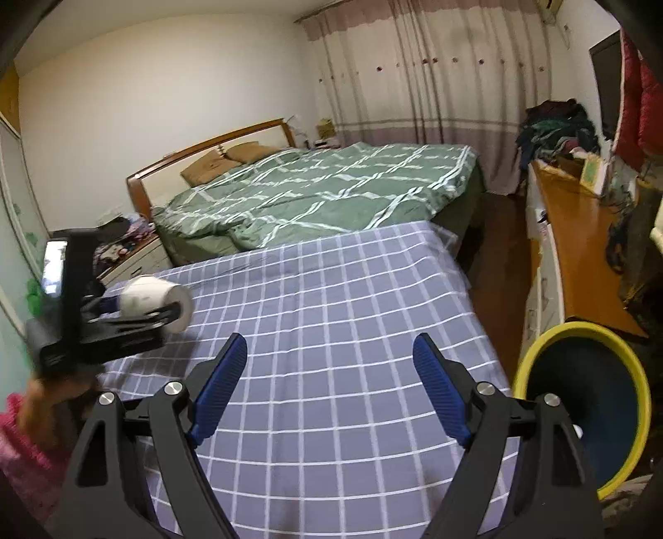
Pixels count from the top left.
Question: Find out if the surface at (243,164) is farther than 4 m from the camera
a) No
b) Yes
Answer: a) No

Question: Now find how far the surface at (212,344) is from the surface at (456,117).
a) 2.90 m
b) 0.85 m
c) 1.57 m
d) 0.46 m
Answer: a) 2.90 m

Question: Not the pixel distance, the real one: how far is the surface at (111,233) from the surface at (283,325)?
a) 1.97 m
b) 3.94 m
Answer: a) 1.97 m

